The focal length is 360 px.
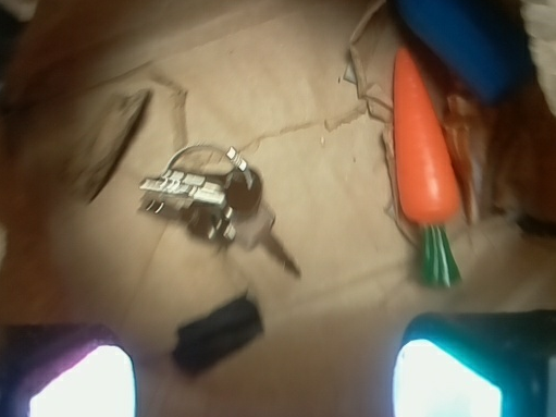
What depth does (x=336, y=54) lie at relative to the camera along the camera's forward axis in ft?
0.68

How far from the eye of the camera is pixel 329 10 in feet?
0.67

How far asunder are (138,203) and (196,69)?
0.08 metres

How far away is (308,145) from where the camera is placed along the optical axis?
20.7 cm

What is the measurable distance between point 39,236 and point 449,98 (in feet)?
0.78

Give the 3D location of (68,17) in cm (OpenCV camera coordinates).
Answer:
(-10.5, -9.7, 17.0)

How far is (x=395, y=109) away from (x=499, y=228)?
0.303 feet

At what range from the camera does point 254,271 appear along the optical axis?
0.20 metres

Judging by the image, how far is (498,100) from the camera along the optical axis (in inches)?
6.39

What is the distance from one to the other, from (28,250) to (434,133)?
22.5cm

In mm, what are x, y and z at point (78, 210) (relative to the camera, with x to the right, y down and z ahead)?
(-114, 1, 196)

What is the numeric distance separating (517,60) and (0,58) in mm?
197

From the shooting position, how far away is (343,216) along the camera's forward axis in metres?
0.21

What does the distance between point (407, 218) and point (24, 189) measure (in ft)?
0.71

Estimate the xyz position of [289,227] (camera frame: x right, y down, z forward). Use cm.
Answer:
(0.7, 1.0, 20.5)

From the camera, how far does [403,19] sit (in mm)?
206

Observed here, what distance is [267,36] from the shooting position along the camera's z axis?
20.3cm

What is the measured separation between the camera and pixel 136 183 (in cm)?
19.9
